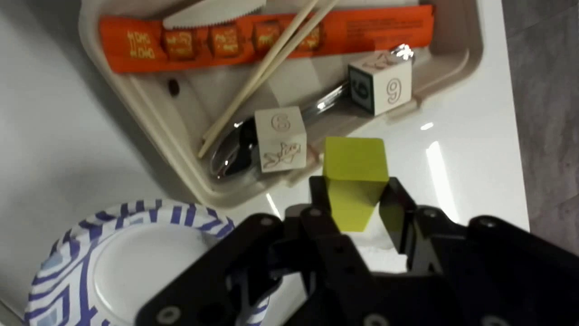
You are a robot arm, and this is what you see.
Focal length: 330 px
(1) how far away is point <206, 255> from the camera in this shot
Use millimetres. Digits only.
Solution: 101
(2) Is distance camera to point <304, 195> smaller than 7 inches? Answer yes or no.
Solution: No.
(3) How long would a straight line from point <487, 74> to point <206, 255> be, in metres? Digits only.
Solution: 0.278
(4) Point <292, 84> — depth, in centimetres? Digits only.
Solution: 23.2
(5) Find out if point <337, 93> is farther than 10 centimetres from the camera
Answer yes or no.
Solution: Yes.
